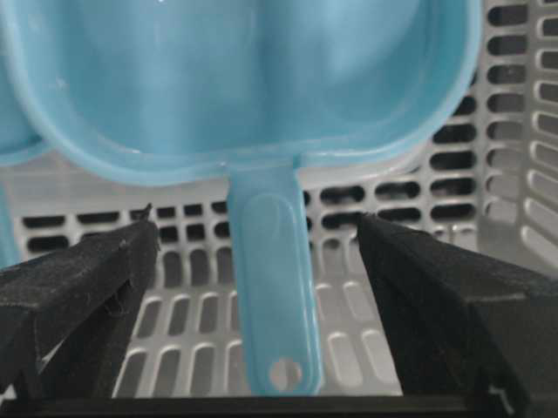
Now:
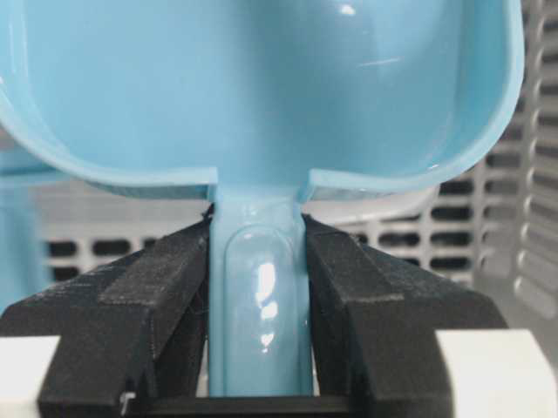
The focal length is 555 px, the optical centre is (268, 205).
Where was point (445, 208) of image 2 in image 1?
[445, 154]
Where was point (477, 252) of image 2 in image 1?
[481, 199]
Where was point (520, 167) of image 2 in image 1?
[525, 108]
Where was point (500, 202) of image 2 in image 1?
[504, 147]
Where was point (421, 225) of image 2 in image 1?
[420, 176]
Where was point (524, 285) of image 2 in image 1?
[531, 230]
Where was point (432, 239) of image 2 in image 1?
[433, 188]
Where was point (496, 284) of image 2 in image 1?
[503, 230]
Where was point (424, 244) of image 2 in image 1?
[424, 195]
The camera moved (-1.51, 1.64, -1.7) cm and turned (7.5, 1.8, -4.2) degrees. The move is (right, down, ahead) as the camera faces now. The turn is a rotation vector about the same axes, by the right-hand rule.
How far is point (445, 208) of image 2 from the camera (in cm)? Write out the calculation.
Match in image 1: (445, 154)
Lens distortion: small
Without the rotation = (445, 154) rotated by (-7.5, -1.8, 4.2) degrees = (426, 239)
Disparity in y = 239 - 208 = 31 px
Pixels from centre = 239 - 205 = 34 px
Depth = (focal length × move down - pixels from centre × move ahead) / disparity = (555 × 1.64 - 34 × (-1.7)) / 31 = (910.2 - (-57.8)) / 31 = 968 / 31 = 31.2 cm
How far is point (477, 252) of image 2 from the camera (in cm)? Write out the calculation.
Match in image 1: (481, 199)
Lens distortion: small
Without the rotation = (481, 199) rotated by (-7.5, -1.8, 4.2) degrees = (460, 287)
Disparity in y = 287 - 252 = 35 px
Pixels from centre = 287 - 205 = 82 px
Depth = (focal length × move down - pixels from centre × move ahead) / disparity = (555 × 1.64 - 82 × (-1.7)) / 35 = (910.2 - (-139.4)) / 35 = 1049.6 / 35 = 30.0 cm
